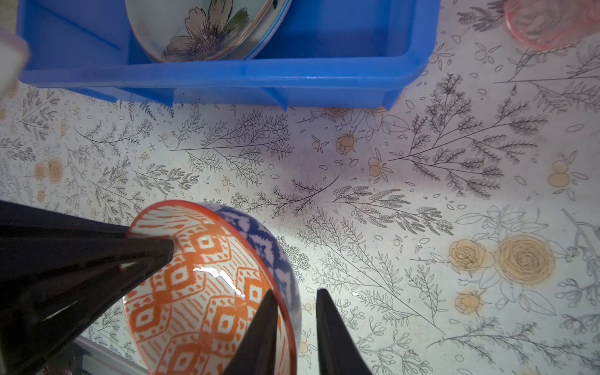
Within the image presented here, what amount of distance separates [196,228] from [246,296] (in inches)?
2.27

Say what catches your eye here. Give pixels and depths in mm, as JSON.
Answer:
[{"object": "blue bin", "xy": [227, 79], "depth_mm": 141}, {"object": "orange-patterned bowl", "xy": [201, 292], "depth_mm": 152}, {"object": "flower plate", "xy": [207, 36], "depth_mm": 212}]

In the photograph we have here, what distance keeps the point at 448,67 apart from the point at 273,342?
0.238m

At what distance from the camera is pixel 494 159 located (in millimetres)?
180

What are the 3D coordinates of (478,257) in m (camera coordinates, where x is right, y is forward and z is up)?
(0.159, 0.184, -0.061)

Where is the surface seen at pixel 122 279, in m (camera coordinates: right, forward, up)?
(-0.099, 0.120, -0.052)

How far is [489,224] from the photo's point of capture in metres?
0.182

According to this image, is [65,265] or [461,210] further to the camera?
[461,210]

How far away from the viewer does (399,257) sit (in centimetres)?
20.2

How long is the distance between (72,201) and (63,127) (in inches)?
4.44

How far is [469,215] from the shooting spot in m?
0.186

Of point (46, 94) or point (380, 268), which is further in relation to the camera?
point (46, 94)

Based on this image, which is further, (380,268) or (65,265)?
(380,268)

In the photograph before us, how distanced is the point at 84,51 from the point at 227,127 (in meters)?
0.183

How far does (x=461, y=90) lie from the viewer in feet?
0.612

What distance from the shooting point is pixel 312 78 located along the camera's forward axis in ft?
0.407

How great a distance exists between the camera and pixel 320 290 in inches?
3.59

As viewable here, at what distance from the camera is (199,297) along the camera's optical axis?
152 millimetres
